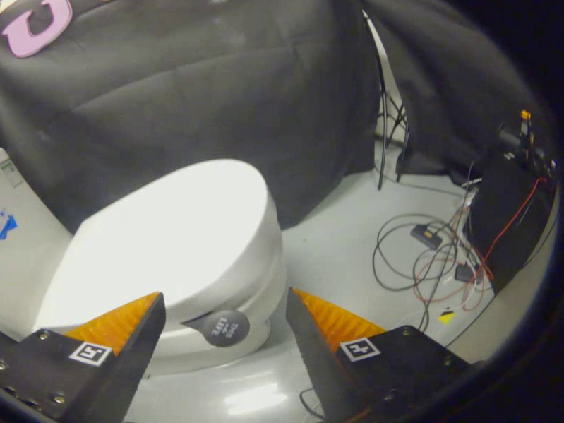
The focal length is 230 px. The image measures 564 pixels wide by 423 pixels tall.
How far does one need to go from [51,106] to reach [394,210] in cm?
127.5

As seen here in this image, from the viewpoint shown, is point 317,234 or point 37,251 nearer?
point 37,251

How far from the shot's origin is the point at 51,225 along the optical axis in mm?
300

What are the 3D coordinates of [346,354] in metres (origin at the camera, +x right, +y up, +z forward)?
(0.029, -0.062, 0.071)

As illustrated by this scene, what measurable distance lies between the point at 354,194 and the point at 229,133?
2.112 ft

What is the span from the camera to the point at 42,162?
42.8 cm

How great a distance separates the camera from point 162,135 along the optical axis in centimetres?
55.6

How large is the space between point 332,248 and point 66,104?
996 mm

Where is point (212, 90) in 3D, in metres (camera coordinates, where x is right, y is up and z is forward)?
(-0.171, 0.381, 0.532)

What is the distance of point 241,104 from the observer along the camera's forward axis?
0.583 m

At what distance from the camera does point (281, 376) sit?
0.390 m

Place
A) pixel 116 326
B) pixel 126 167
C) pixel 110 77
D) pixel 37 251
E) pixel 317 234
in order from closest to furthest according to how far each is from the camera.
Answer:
1. pixel 116 326
2. pixel 37 251
3. pixel 110 77
4. pixel 126 167
5. pixel 317 234

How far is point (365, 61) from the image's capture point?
634 mm

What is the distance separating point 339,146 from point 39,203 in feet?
3.044

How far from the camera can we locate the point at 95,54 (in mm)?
328

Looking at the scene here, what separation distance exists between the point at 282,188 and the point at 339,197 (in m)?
0.332

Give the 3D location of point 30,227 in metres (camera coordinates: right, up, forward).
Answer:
(-0.479, -0.041, 0.246)

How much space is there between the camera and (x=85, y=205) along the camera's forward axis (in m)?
0.581

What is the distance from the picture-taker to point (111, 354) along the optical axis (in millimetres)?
52

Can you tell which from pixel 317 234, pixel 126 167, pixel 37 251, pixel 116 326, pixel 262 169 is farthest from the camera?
pixel 317 234

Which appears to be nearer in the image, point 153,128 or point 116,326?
point 116,326

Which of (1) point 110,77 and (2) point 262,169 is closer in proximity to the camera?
(1) point 110,77

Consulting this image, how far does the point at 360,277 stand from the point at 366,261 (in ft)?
0.227
